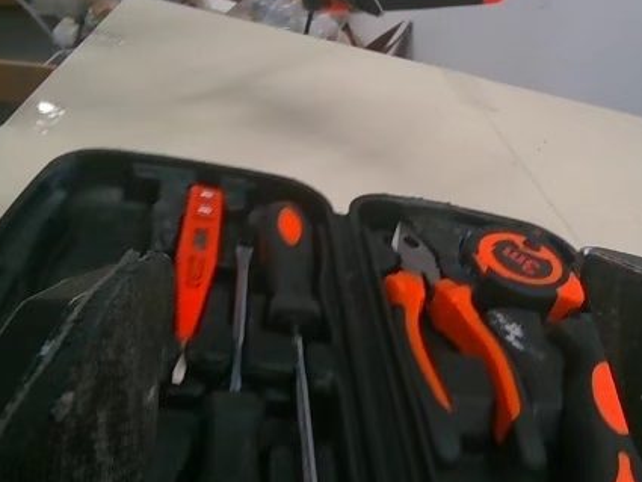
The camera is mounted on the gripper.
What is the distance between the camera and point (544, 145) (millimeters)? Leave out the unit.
563
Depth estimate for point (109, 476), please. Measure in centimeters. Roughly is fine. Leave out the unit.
7
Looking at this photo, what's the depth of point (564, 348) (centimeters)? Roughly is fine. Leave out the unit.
26
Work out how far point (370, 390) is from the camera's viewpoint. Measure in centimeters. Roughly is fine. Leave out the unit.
22
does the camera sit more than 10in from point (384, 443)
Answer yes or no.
No
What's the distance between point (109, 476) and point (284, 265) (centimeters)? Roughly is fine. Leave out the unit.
19
